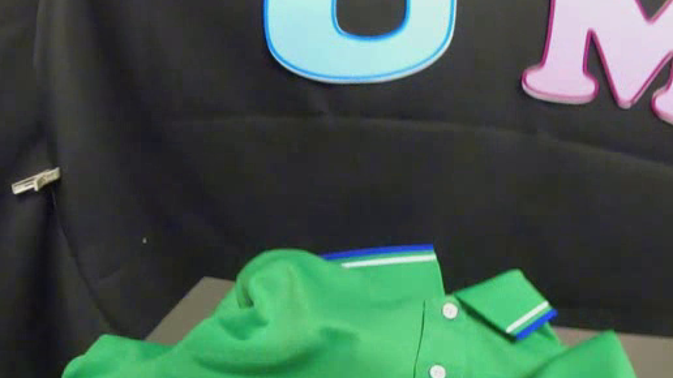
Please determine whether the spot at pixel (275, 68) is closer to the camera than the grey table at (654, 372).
no
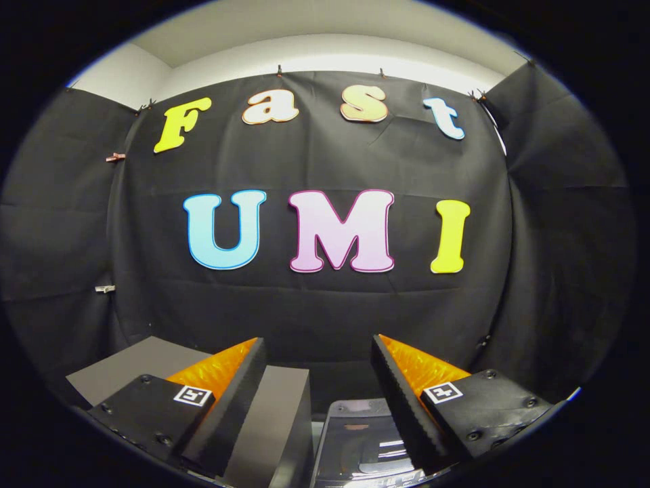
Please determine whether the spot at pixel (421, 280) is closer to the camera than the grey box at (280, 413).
no
